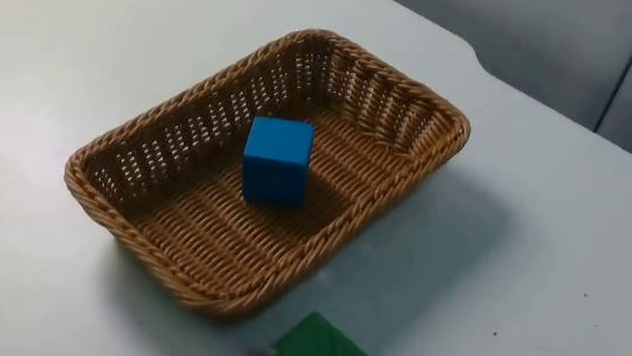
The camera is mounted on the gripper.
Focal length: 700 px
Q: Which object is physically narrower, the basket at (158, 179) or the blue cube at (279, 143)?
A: blue cube
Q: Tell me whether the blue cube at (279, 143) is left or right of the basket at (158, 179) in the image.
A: right
